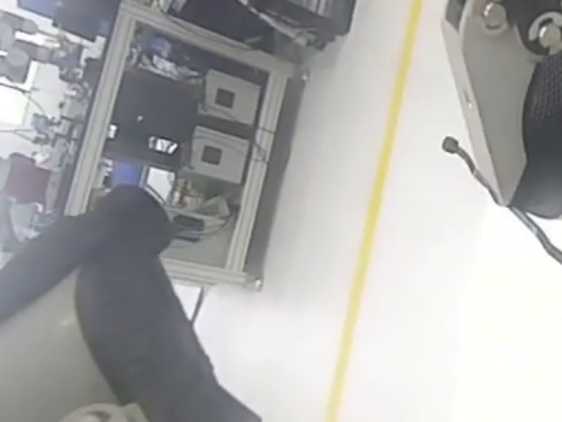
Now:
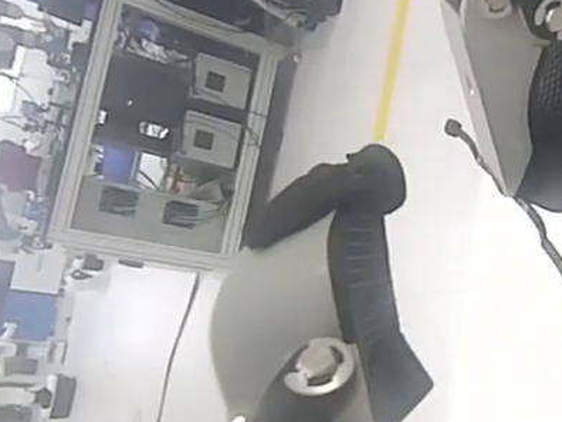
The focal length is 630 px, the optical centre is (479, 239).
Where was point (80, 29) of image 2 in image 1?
[93, 45]
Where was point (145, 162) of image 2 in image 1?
[153, 177]
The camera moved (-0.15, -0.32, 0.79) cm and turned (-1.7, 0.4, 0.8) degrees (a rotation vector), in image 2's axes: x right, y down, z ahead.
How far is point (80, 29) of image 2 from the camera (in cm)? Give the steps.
Same point in image 1: (93, 45)
Lens distortion: small
Without the rotation = (93, 45) rotated by (1.7, -0.4, -0.8) degrees = (80, 29)
Shift in x = 80 - 80 = 0 px, too small to triangulate
Depth: about 308.1 cm
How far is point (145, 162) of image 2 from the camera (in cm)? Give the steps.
Same point in image 1: (153, 177)
Lens distortion: small
Without the rotation = (153, 177) rotated by (1.7, -0.4, -0.8) degrees = (145, 162)
Shift in x = 145 - 145 = 0 px, too small to triangulate
Depth: about 314.2 cm
